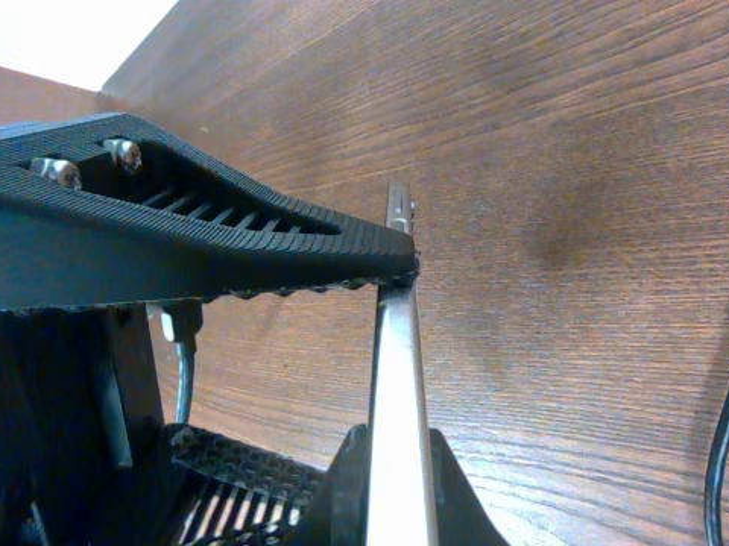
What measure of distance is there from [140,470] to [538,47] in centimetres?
22.0

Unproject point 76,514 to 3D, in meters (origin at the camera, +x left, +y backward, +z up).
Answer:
(0.070, -0.127, -0.060)

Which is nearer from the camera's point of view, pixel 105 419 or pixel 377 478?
pixel 377 478

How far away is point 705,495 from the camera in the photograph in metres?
0.15

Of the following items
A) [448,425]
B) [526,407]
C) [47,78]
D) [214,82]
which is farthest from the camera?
[47,78]

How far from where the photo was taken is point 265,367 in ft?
1.21

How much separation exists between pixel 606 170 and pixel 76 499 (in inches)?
7.86

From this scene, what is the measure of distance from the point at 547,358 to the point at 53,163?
0.588 feet

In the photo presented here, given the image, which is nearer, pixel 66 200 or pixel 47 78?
pixel 66 200

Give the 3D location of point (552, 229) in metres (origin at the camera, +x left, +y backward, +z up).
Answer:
(-0.079, -0.201, 0.018)

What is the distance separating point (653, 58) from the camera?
0.569ft

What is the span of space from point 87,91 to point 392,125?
697 mm

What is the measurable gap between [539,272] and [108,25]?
2.046 feet

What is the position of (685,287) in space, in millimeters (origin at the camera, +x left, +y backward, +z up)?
(-111, -161, -5)

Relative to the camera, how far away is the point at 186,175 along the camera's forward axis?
10.9 centimetres

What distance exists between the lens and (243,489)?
0.470 ft

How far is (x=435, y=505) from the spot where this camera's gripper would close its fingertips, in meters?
0.03

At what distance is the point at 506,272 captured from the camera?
0.713ft

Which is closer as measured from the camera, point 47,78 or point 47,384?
point 47,384

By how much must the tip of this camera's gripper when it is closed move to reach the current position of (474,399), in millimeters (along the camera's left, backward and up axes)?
(-43, -131, -24)

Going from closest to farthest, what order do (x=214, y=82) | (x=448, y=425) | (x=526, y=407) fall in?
(x=526, y=407) → (x=448, y=425) → (x=214, y=82)

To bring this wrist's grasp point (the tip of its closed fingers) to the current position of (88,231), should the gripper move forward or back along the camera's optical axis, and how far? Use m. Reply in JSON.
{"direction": "back", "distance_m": 0.021}

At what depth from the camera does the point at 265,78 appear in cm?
39.8

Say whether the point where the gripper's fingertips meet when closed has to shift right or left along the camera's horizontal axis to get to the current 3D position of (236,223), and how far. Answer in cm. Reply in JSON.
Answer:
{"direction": "left", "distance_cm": 3.4}

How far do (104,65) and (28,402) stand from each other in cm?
74.0

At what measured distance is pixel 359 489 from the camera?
69 mm

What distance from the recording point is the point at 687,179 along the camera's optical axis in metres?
0.16
